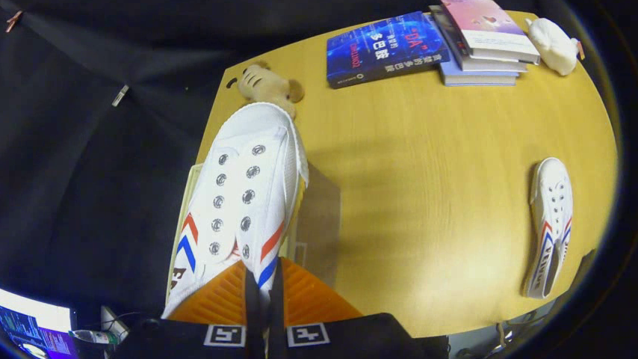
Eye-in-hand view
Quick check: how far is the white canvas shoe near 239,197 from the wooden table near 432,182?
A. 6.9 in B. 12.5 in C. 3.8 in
B
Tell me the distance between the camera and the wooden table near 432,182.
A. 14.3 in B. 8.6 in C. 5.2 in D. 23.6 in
A
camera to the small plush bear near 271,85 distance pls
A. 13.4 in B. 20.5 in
B
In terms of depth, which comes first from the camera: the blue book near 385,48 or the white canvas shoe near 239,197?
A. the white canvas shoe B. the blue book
A
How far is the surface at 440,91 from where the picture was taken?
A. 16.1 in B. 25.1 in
A
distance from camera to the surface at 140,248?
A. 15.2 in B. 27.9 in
B
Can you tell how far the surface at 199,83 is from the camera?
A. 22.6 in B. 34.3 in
B
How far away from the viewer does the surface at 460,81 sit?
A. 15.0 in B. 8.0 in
A
